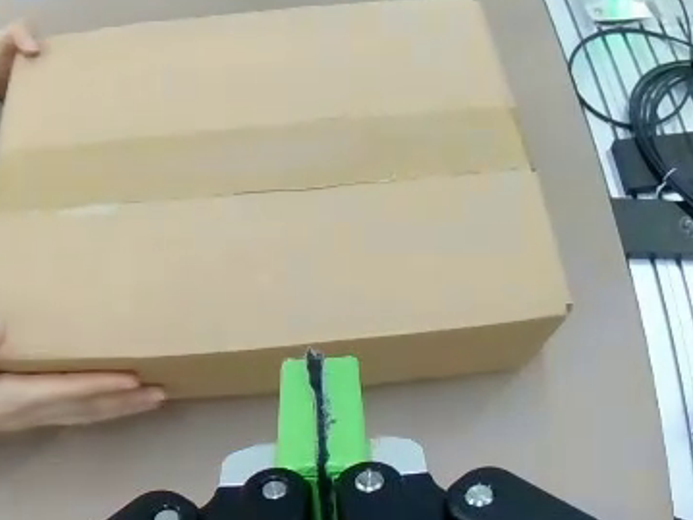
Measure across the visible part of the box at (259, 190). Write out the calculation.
True size: about 26.8 cm
Opposite edges: (246, 14), (275, 388)
Apparent size = sqrt((275 - 246)^2 + (388 - 14)^2) = 375 px
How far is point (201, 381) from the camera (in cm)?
43.9
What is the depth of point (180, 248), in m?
0.428
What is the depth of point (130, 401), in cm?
42.6
